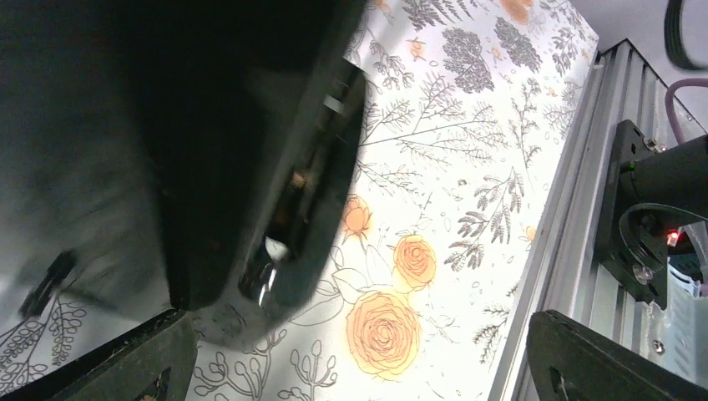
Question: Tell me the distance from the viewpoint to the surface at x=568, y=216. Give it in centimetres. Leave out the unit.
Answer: 27.2

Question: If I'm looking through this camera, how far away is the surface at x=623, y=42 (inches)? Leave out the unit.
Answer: 20.1

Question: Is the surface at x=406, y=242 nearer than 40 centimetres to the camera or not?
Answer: Yes

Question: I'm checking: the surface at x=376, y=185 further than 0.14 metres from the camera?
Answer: Yes

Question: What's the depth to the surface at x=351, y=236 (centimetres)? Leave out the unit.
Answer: 17.3

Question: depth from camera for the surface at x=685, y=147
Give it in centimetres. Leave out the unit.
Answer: 27.8

